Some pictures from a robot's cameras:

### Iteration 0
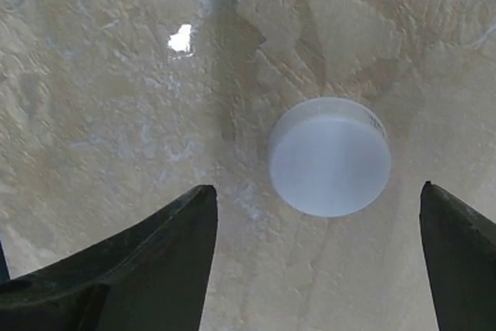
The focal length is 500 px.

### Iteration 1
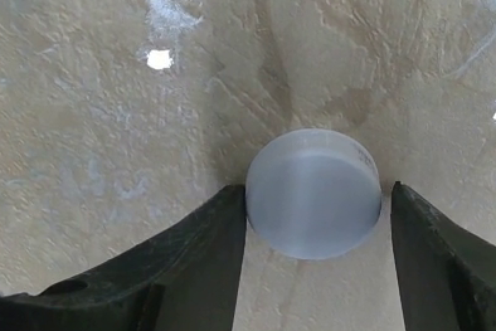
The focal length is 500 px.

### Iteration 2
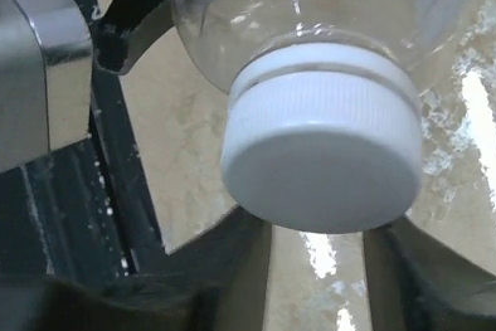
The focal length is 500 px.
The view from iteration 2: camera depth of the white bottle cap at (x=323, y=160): 9.2 centimeters
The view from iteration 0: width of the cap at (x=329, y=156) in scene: 3.8 centimeters
